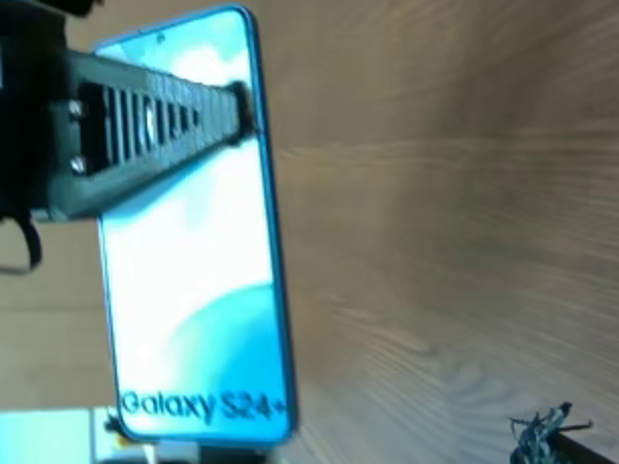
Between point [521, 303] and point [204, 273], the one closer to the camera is point [204, 273].
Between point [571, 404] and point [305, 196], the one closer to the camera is point [571, 404].
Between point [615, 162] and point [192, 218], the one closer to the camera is point [192, 218].
